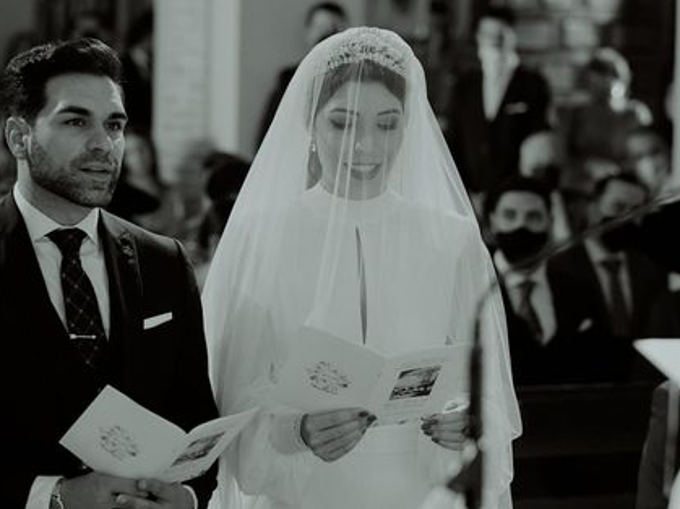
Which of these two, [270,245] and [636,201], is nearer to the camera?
[270,245]

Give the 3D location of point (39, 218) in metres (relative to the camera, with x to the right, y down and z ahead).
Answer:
(-0.59, -0.07, 3.97)

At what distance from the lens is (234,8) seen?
12998 mm

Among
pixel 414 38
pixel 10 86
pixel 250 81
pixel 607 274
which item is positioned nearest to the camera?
pixel 10 86

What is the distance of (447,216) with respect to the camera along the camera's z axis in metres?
4.59

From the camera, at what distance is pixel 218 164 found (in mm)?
9065

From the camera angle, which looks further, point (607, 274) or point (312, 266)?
point (607, 274)

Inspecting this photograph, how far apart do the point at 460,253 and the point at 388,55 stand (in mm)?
475

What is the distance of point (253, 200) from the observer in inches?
182

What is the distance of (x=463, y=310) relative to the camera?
14.9ft

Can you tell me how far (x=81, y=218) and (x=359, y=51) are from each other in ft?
2.79

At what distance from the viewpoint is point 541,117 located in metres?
13.2

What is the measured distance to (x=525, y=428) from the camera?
6.20m

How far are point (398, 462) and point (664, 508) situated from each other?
592 millimetres

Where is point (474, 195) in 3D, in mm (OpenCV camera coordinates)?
(809, -356, 12111)

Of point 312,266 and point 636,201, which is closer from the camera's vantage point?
point 312,266

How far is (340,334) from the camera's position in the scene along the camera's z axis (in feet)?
14.8

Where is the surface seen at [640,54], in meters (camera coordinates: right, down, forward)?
(3.01, -2.01, 20.20)

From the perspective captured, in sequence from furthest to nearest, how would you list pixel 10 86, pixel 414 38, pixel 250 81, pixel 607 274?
pixel 414 38, pixel 250 81, pixel 607 274, pixel 10 86

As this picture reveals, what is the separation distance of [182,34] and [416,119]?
9624 millimetres

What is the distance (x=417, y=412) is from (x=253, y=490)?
407 millimetres

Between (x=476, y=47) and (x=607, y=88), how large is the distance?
4.33 ft

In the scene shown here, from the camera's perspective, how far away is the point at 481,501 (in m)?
2.63
